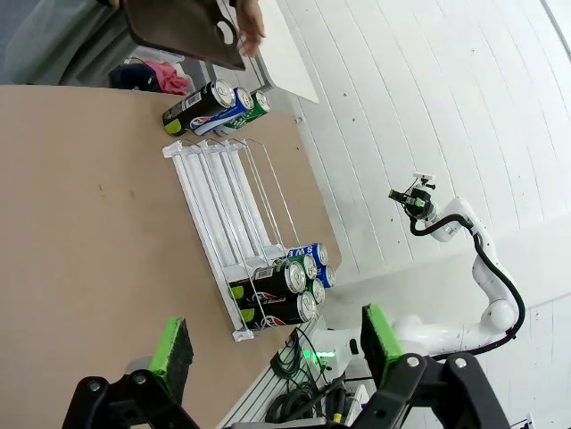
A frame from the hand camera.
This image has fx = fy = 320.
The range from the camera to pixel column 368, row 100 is 80 inches.
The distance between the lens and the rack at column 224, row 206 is 26 inches.
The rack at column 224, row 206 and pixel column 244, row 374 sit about 13 inches from each other.
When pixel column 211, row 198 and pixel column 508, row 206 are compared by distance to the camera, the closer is pixel column 211, row 198.
